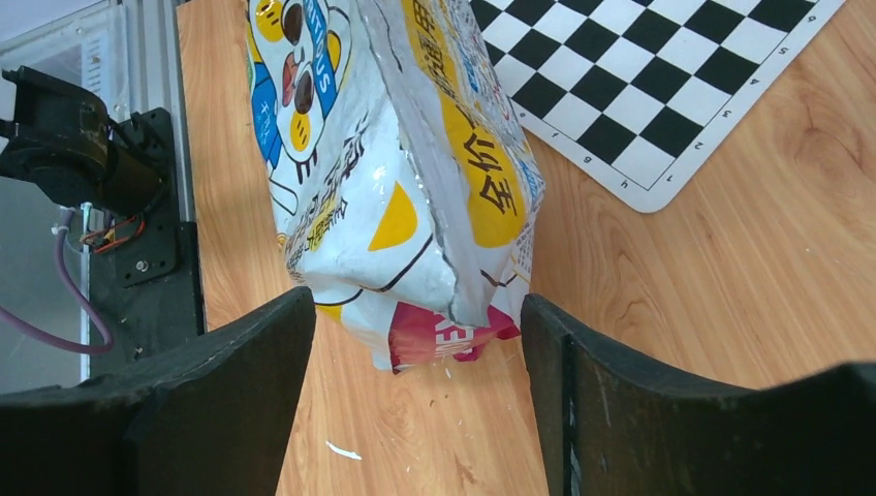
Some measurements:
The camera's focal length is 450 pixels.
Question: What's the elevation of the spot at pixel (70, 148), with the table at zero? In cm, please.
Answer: 12.3 centimetres

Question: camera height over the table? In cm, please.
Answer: 36.8 centimetres

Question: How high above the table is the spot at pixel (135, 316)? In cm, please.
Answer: 0.0 centimetres

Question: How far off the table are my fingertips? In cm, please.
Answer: 22.4 centimetres

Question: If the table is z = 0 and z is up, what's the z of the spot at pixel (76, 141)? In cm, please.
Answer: 11.9 centimetres

